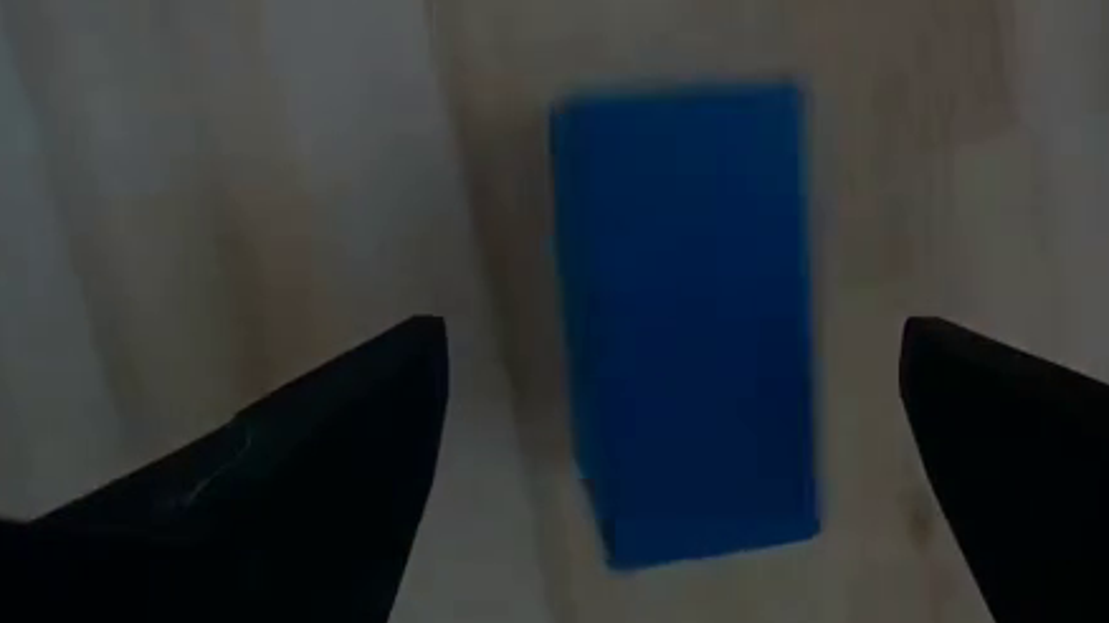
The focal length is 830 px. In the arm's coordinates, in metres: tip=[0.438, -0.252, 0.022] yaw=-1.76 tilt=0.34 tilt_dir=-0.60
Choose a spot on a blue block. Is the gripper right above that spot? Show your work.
Blue block: pixel (689, 320)
Where the gripper would land: (681, 349)
Error right in the picture ~ -0.002 m
Error up in the picture ~ 0.008 m
Picture right, in the arm's axes = (cos(yaw), sin(yaw)) = (cos(-1.76), sin(-1.76)) = (-0.188, -0.982)
Picture up, in the arm's axes = (-sin(yaw), cos(yaw)) = (0.982, -0.188)
Move = error right * picture right + error up * picture up = -0.002 * (-0.188, -0.982) + 0.008 * (0.982, -0.188) = (0.008, 0.000) m
Target = tip + move = (0.438, -0.252) + (0.008, 0.000) = (0.446, -0.252) m
Length of the move = sqrt(0.008**2 + 0.000**2) = 0.008 m
Lined up (within 0.02 m)? 0.008 < 0.02, so yes
